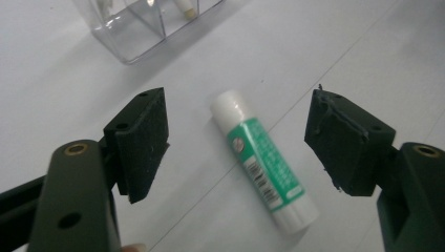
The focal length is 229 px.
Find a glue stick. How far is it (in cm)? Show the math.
Location: (265, 160)
Opposite edges: (220, 94), (304, 228)
Size in the image = sqrt((304 - 220)**2 + (228 - 94)**2) = 158 px
Actual size ~ 9.7 cm
Depth = focal length * actual size / size in the image = 229 * 9.7 / 158 = 14.1 cm
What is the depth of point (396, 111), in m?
0.188
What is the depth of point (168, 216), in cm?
14.7
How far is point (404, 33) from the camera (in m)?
0.227
